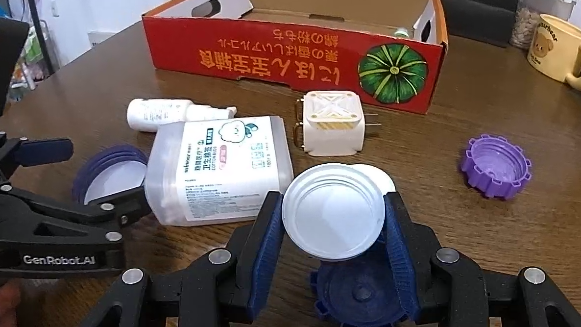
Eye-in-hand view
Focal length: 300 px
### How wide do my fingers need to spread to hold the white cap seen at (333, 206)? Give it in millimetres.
40 millimetres

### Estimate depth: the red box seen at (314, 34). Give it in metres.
0.243 metres

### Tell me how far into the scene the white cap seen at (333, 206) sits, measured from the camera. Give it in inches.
4.4 inches

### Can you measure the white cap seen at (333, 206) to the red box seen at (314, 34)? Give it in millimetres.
168 millimetres

